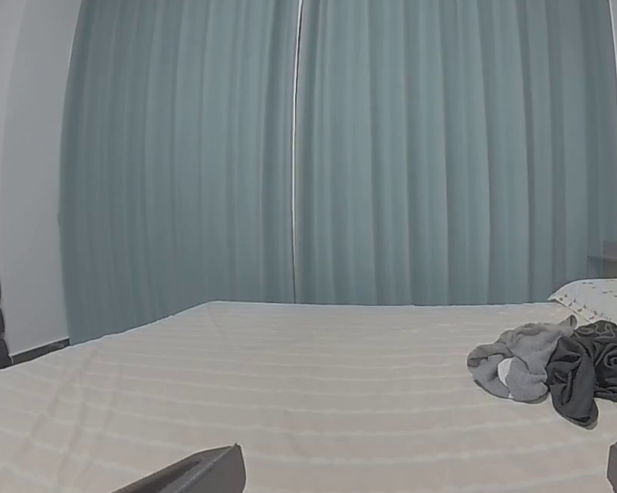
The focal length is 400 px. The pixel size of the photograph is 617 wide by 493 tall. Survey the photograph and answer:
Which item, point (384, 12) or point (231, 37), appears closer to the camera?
point (384, 12)

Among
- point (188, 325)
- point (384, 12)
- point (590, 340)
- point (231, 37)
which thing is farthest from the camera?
point (231, 37)

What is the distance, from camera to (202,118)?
2.203 meters

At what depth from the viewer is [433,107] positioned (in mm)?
1851

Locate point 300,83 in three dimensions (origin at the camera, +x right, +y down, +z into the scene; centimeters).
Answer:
(-7.0, -85.2, 203.8)

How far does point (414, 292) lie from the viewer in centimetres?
191.8

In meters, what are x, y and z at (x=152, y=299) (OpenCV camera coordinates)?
(-0.930, 0.303, 2.358)

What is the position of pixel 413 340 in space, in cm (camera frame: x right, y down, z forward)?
(28.7, 26.5, 107.1)

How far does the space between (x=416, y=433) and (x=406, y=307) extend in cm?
104.2

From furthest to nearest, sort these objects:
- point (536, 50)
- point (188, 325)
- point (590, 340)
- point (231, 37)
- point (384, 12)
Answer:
point (231, 37) → point (384, 12) → point (536, 50) → point (188, 325) → point (590, 340)

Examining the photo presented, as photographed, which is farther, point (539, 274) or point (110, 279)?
point (110, 279)

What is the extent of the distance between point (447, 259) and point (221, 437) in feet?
5.016

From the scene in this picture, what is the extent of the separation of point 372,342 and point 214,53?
1.881 m

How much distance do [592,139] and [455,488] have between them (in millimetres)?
1942

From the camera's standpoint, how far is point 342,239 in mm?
2013

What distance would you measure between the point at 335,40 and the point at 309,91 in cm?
30.9

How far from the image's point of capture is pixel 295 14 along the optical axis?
2.032 meters

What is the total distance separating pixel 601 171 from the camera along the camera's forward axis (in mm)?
1622

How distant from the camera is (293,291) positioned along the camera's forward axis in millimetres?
2096

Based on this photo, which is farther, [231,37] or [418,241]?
[231,37]

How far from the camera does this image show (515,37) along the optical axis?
5.616 feet

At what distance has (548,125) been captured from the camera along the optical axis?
1693 millimetres

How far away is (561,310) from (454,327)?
462 mm
